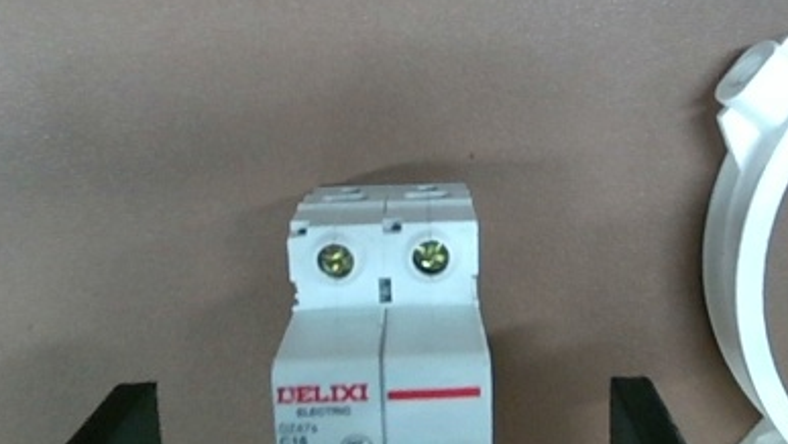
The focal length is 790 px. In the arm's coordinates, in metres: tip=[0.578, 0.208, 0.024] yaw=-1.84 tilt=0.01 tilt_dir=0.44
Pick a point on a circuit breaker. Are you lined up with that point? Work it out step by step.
Circuit breaker: at (383, 418)
Going straight down, the gripper lands at: (384, 396)
Error right in the image ~ 0.003 m
Error up in the image ~ 0.013 m, ignoring height (the point only appears below the landing spot because of the viewpoint)
Image right, in the arm's axes = (cos(yaw), sin(yaw)) = (cos(-1.84), sin(-1.84)) = (-0.266, -0.964)
Image up, in the arm's axes = (-sin(yaw), cos(yaw)) = (0.964, -0.266)
Move = error right * image right + error up * image up = 0.003 * (-0.266, -0.964) + 0.013 * (0.964, -0.266) = (0.012, -0.006) m
Target = tip + move = (0.578, 0.208) + (0.012, -0.006) = (0.590, 0.202) m
Length of the move = sqrt(0.012**2 + (-0.006)**2) = 0.013 m
Lined up (within 0.02 m)? 0.013 < 0.02, so yes
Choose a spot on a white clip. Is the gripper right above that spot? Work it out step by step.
White clip: at (750, 290)
Going straight down, the gripper lands at: (384, 396)
Error right in the image ~ 0.080 m
Error up in the image ~ 0.019 m
Image right, in the arm's axes = (cos(yaw), sin(yaw)) = (cos(-1.84), sin(-1.84)) = (-0.266, -0.964)
Image up, in the arm's axes = (-sin(yaw), cos(yaw)) = (0.964, -0.266)
Move = error right * image right + error up * image up = 0.080 * (-0.266, -0.964) + 0.019 * (0.964, -0.266) = (-0.003, -0.082) m
Target = tip + move = (0.578, 0.208) + (-0.003, -0.082) = (0.575, 0.126) m
Length of the move = sqrt((-0.003)**2 + (-0.082)**2) = 0.082 m
Lined up (within 0.02 m)? 0.082 >= 0.02, so no
